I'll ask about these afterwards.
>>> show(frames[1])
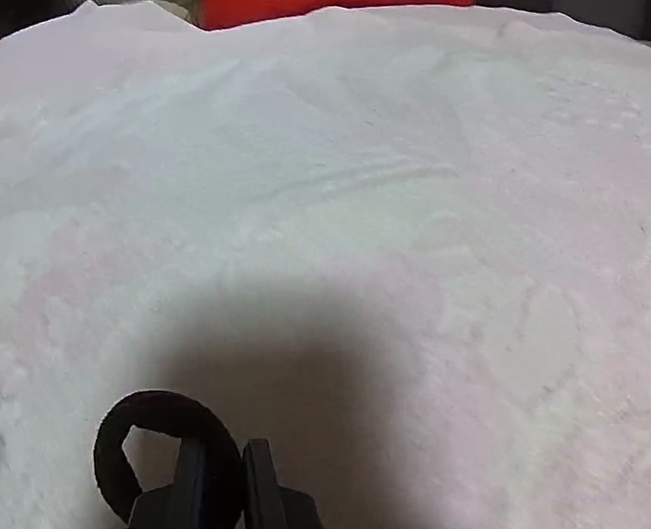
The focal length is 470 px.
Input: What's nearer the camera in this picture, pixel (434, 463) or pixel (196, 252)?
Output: pixel (434, 463)
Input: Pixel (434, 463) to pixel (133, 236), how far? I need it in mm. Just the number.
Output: 191
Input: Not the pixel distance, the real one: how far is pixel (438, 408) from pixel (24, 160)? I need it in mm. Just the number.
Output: 413
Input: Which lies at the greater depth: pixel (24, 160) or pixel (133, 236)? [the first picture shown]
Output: pixel (24, 160)
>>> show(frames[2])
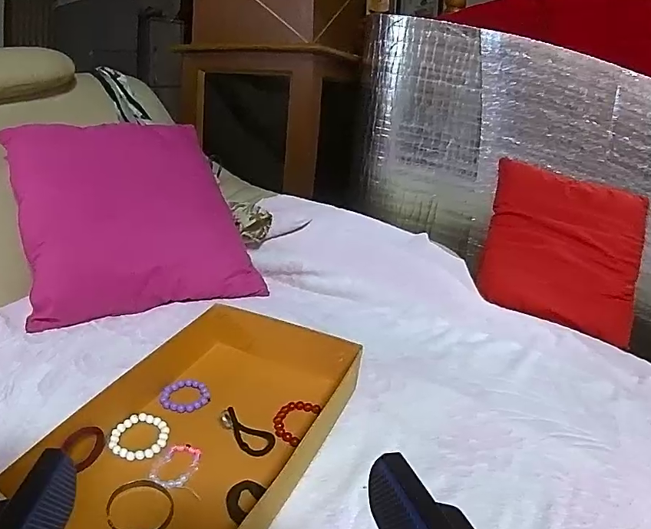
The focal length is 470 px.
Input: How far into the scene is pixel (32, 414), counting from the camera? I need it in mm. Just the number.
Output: 440
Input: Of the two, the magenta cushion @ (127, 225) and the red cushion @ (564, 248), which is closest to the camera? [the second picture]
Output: magenta cushion
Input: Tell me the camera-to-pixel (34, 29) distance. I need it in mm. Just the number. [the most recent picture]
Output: 3479
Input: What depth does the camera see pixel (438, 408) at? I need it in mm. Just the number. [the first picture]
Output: 158
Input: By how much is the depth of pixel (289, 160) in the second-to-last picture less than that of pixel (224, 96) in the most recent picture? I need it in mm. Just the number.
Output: 948
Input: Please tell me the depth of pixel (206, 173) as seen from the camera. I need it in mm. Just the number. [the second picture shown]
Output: 840
